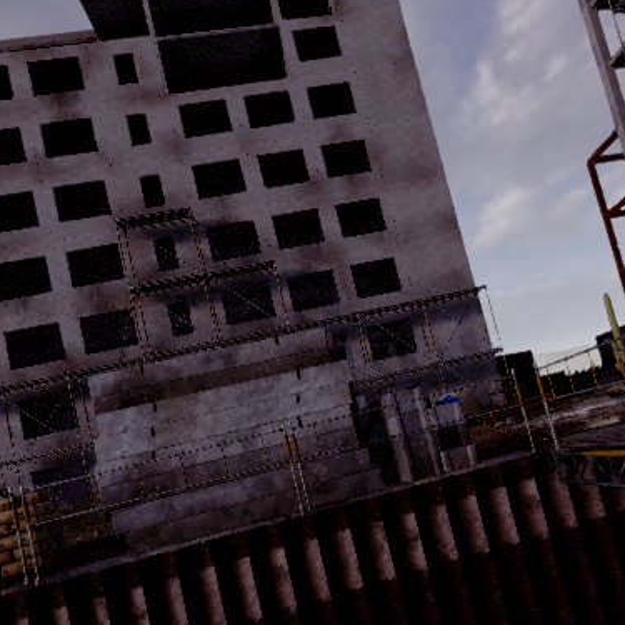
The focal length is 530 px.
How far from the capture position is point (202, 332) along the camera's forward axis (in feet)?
108

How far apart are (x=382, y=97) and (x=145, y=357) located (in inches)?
880

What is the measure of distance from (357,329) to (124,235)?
14.8 metres

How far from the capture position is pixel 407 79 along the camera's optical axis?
37419 millimetres

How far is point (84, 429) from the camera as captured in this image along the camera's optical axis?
31.3 meters

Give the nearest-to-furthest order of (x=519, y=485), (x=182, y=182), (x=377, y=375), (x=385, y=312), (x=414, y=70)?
(x=519, y=485)
(x=377, y=375)
(x=385, y=312)
(x=182, y=182)
(x=414, y=70)

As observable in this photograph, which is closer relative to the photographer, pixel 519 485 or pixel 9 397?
pixel 519 485

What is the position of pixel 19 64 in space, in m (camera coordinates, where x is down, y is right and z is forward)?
(-14.28, -17.03, 37.16)

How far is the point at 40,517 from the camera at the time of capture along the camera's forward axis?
8.80 m

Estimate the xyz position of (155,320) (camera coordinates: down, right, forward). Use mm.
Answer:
(762, -8905, 32963)

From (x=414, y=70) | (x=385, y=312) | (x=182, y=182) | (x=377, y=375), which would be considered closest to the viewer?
(x=377, y=375)

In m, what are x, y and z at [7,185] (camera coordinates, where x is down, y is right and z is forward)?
(-6.89, -17.28, 35.09)

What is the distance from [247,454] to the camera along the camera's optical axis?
8533 mm

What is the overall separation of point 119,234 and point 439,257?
63.4ft

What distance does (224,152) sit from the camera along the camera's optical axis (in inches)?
1411

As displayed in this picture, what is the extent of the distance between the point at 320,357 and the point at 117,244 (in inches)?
1089

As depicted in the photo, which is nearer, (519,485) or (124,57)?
(519,485)

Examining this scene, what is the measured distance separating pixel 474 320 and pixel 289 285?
12.4 meters

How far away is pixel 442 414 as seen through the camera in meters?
8.58

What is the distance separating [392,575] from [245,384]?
3.80 meters

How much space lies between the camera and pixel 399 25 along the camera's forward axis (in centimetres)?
3844

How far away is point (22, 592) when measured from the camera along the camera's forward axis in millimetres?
7358

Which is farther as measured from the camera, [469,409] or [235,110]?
[235,110]
